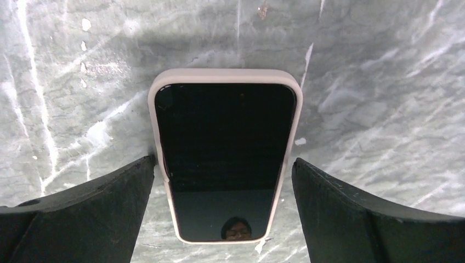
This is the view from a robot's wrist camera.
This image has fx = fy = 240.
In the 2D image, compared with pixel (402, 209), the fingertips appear higher.
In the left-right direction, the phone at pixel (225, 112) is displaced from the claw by 0.3 centimetres right.
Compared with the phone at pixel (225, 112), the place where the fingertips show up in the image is lower.
